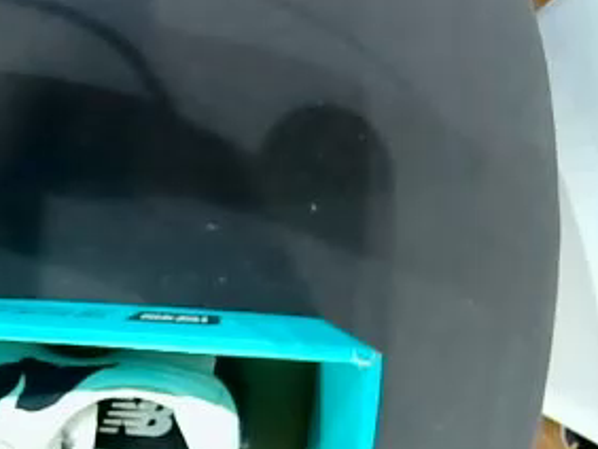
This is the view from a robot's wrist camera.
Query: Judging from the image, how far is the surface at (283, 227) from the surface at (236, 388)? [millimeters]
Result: Best guess: 132mm.
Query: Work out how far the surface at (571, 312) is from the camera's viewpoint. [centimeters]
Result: Somewhere near 90.7cm.
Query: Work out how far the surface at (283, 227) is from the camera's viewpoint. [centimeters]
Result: It's 35.5cm away.
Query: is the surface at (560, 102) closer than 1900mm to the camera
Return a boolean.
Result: true
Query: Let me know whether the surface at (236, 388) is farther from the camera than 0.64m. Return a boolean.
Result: false
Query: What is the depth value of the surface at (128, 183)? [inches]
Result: Roughly 13.4in from the viewpoint.
